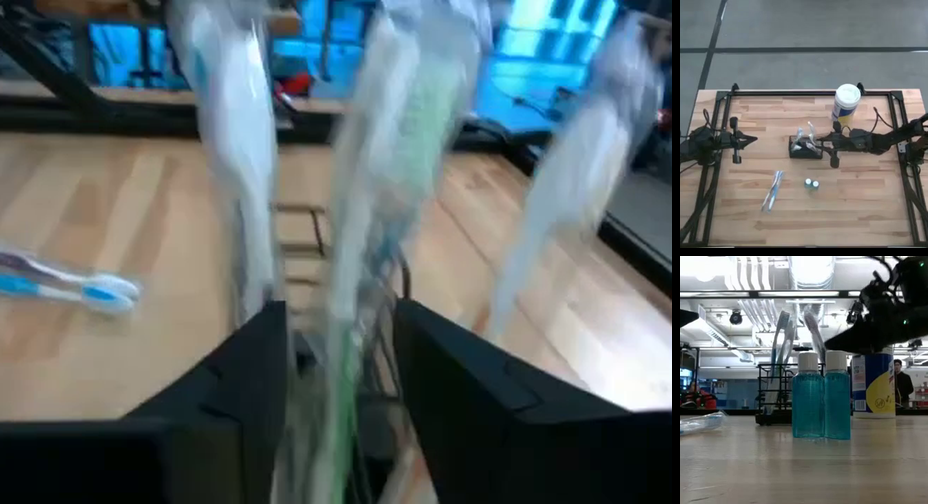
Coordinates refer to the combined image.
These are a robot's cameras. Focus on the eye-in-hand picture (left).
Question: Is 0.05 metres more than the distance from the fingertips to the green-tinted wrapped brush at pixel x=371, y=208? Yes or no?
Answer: Yes

